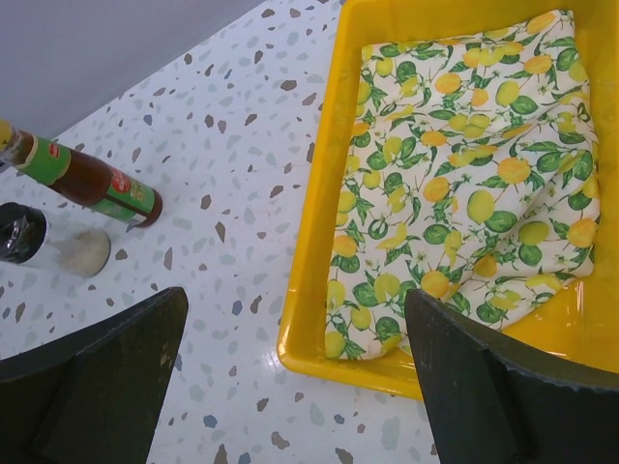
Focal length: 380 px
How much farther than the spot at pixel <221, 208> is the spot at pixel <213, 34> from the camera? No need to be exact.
9 centimeters
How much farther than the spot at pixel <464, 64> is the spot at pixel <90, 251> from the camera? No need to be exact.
9 centimeters
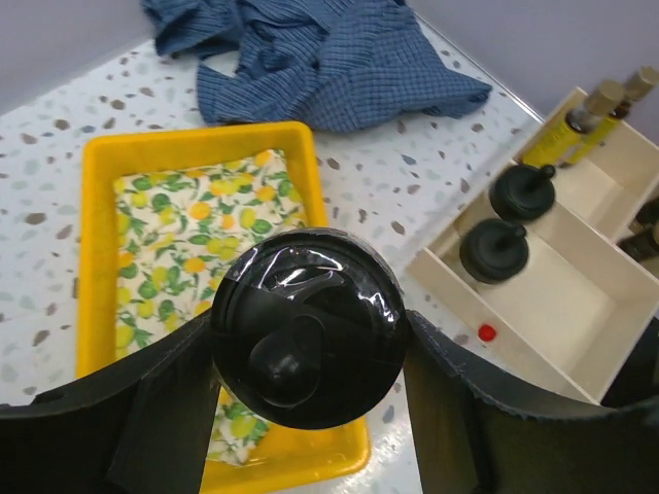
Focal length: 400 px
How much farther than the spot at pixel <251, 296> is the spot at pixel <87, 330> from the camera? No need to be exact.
24 centimeters
